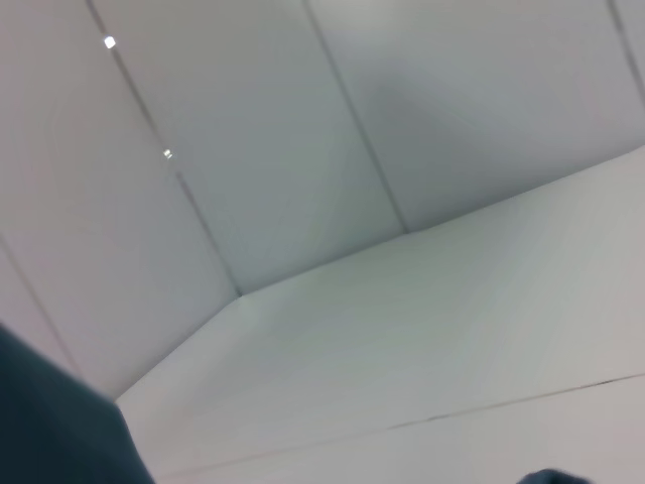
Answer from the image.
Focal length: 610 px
From the camera, how far is the surface at 378,236?
Answer:
about 106.9 cm
Depth of the surface at 430,401 from the viewer?
Answer:
about 45.7 cm
What's the range from the camera to the surface at 366,171?
Answer:
about 103.4 cm
Report the depth value at the surface at 564,448.
Answer:
about 33.7 cm
